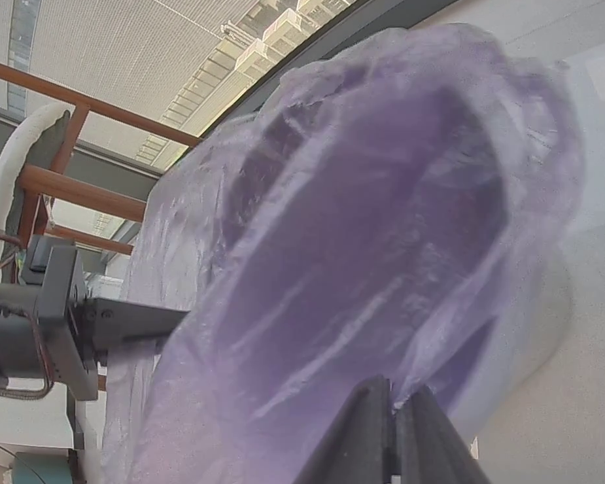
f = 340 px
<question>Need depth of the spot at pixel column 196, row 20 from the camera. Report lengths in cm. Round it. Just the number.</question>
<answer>61</answer>
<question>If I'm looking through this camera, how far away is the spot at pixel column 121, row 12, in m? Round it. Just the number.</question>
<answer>0.59</answer>
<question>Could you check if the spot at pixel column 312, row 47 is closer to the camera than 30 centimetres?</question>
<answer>No.</answer>
